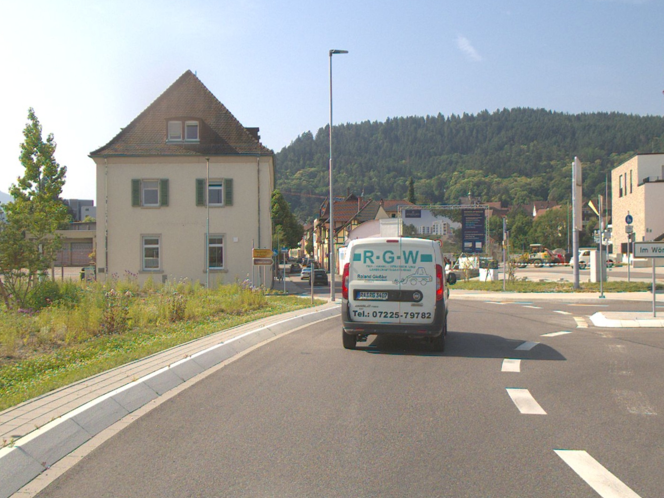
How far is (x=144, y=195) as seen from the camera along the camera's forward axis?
4977 cm

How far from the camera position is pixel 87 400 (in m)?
7.09

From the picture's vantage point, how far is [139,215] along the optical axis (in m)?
49.5

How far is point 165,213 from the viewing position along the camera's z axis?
163 feet

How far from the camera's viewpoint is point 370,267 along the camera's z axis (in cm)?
1244

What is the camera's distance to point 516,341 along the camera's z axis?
48.0 ft

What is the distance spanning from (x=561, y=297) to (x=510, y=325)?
12.1 meters

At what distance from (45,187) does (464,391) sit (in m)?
19.8

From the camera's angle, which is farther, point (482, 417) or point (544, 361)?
point (544, 361)

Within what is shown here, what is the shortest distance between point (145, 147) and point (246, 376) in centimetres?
4240

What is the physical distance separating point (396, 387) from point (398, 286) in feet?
11.5

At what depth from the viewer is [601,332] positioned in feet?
56.7

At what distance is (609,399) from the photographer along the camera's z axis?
8645mm

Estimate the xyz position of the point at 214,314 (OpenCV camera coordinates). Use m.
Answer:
(-3.11, 1.65, 20.15)

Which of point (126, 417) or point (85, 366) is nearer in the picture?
point (126, 417)

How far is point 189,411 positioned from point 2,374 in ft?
12.5

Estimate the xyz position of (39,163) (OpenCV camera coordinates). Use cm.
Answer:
(-956, -268, 2452)

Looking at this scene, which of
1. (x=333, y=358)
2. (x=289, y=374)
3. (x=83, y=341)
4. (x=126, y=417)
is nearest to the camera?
(x=126, y=417)

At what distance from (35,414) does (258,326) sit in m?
9.21

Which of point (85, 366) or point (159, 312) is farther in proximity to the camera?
point (159, 312)

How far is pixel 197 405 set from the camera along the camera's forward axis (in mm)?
7713

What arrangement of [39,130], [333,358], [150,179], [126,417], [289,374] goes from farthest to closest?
[150,179], [39,130], [333,358], [289,374], [126,417]

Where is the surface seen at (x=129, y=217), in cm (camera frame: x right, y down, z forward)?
(-1329, -196, 4948)
